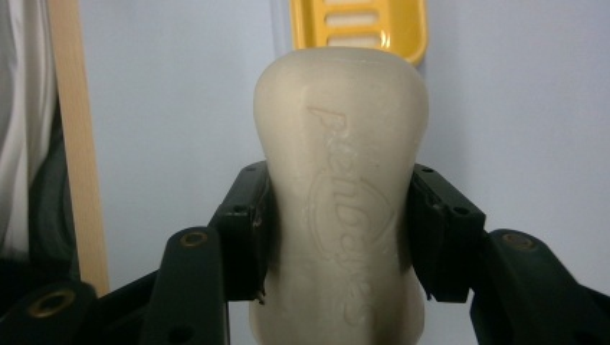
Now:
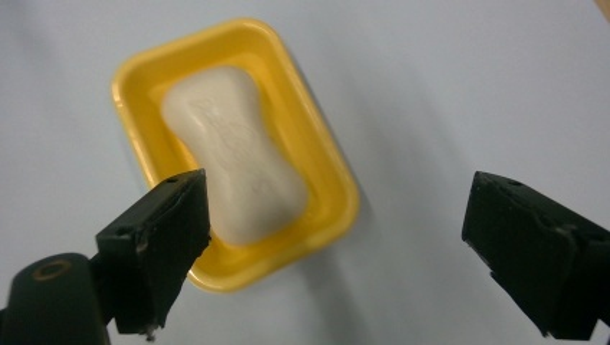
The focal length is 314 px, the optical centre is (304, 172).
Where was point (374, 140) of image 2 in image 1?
[450, 23]
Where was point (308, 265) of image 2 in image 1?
hidden
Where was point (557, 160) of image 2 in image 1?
[584, 94]
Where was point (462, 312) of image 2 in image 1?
[459, 169]
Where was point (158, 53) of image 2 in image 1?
out of view
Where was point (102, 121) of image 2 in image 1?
out of view
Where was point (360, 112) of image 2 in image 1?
out of view
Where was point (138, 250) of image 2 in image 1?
on the gripper
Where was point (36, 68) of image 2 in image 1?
out of view
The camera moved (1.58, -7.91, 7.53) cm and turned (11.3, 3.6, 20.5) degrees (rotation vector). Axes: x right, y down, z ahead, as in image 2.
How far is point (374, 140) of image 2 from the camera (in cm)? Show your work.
Match in image 1: (450, 23)
Lens distortion: small
Corrected for the turn = (450, 23) rotated by (-11.3, -3.6, -20.5) degrees = (372, 61)
Shift in y = 61 − 140 = -79 px
Pixels from centre = 61 − 172 = -111 px
Depth = (focal length × move down − pixels from centre × move ahead) / shift = (314 × (-7.91) − (-111) × 7.53) / (-79) = (-2483.74 − (-835.83)) / (-79) = -1647.91 / (-79) = 20.9 cm
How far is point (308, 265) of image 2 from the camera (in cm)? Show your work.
Match in image 1: hidden, so can't triangulate
Depth ≈ 18.4 cm
